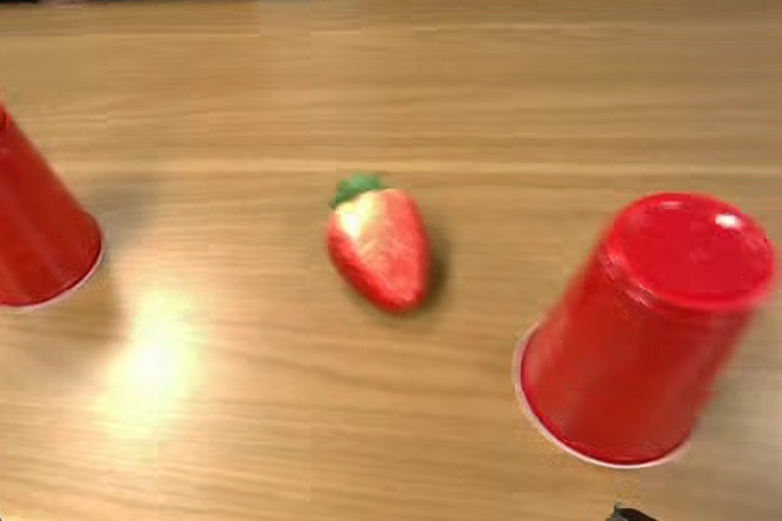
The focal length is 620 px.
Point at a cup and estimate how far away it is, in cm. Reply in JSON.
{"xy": [618, 369], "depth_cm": 26.7}
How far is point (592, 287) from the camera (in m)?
0.262
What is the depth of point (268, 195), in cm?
44.3
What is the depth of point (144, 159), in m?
0.480
